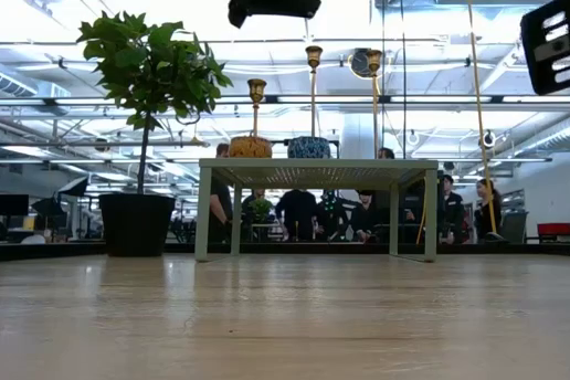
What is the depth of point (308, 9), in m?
0.421
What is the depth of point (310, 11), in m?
0.422
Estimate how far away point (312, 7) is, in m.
0.400
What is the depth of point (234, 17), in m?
0.450
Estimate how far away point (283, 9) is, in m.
0.416
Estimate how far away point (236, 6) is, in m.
0.458
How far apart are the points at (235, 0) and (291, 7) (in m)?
0.077
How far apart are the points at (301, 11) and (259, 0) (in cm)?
4.9
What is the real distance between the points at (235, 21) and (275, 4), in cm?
7.3
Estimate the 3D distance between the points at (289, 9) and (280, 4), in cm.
1.2
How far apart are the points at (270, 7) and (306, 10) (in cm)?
4.2
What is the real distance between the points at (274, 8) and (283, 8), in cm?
1.0
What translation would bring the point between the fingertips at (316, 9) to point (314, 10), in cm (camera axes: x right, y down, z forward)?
-0.3, -0.3, 0.8
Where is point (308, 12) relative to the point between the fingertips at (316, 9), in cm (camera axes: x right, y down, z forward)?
-0.9, 0.0, 0.7
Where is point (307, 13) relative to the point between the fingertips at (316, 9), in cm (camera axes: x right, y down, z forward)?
-1.1, 0.2, 0.6
